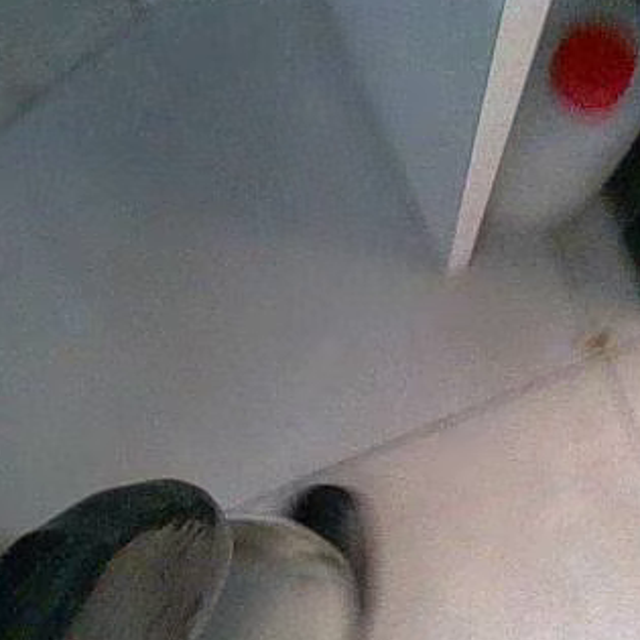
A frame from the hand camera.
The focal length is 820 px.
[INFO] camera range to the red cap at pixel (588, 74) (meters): 0.40
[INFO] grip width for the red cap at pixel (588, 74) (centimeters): 4
